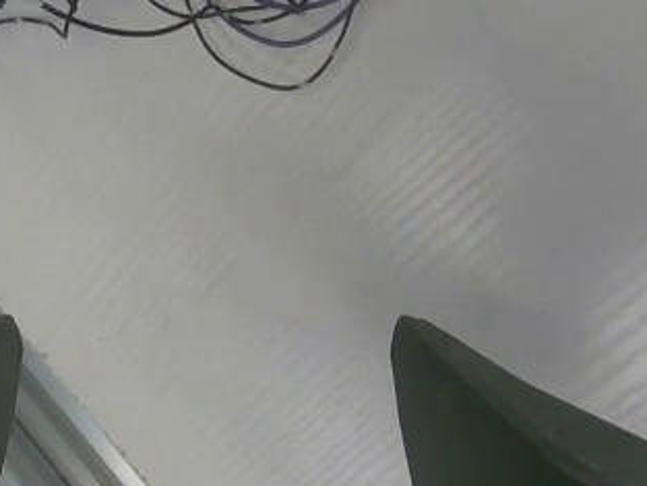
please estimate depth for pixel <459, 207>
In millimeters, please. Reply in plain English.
Pixel <459, 207> sits 248 millimeters from the camera.
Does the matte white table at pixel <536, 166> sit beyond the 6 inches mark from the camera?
yes
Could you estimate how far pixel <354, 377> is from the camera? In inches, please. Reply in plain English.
Seen from the camera, pixel <354, 377> lies at a depth of 10.1 inches.
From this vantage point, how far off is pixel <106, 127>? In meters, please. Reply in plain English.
The estimated depth of pixel <106, 127> from the camera is 0.272 meters.
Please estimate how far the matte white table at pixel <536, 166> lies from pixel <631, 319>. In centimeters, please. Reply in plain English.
The Euclidean distance from the matte white table at pixel <536, 166> to pixel <631, 319> measures 5.0 centimeters.
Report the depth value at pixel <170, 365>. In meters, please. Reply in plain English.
The distance from the camera to pixel <170, 365> is 0.270 meters.
